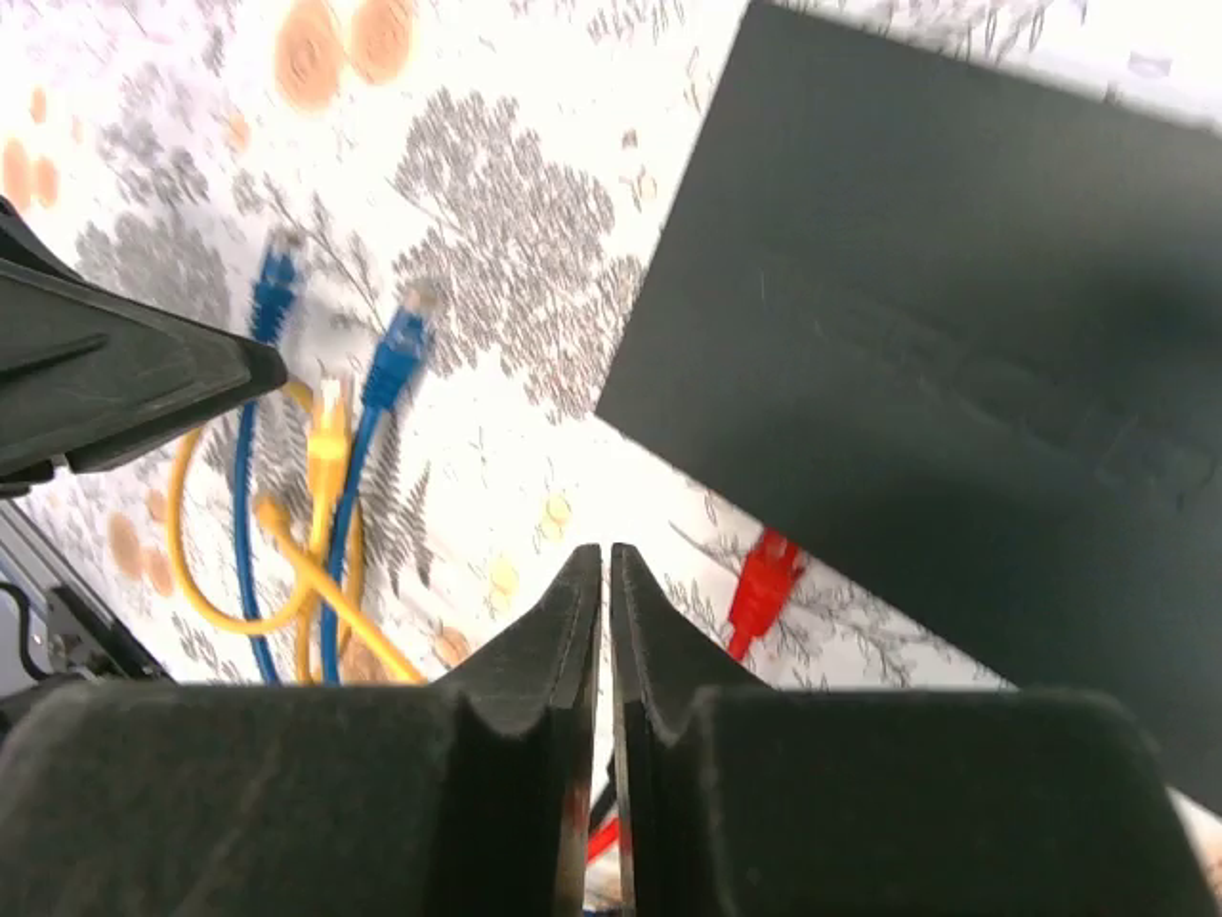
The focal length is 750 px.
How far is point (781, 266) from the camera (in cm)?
15.7
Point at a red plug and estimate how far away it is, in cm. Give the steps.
Position in the image: (774, 568)
Opposite edges: (737, 585), (782, 610)
Apparent size = √((782 - 737)² + (610 - 585)²) = 51 px
Real size ≈ 1.2 cm
Depth = focal length · real size / apparent size = 750 · 1.2 / 51 = 17.6 cm
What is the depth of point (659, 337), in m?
0.177
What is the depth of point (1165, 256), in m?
0.121
